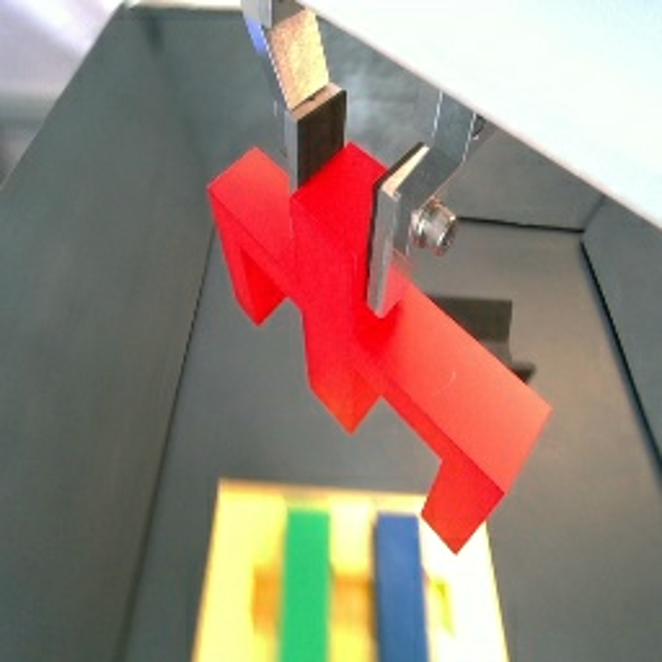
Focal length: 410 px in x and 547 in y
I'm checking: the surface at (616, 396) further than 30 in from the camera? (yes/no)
No.
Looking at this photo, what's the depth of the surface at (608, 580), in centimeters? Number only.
38.1
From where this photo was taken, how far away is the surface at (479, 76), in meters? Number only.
0.071
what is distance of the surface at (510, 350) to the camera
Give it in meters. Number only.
0.501
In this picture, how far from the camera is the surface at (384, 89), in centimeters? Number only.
58.8
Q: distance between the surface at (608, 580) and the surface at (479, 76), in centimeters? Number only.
44.8
